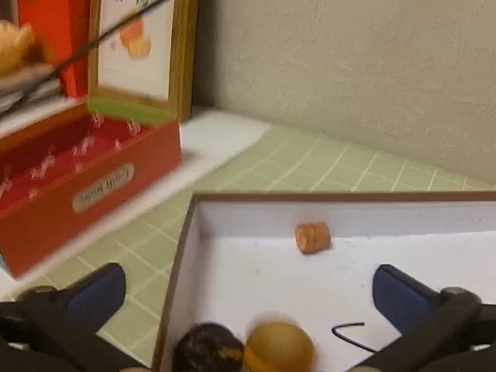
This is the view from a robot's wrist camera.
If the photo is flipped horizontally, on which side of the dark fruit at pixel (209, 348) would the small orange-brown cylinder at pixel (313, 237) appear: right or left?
Left
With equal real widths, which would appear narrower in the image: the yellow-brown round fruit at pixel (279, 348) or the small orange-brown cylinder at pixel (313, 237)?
The small orange-brown cylinder
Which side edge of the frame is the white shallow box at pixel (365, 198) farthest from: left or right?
Left
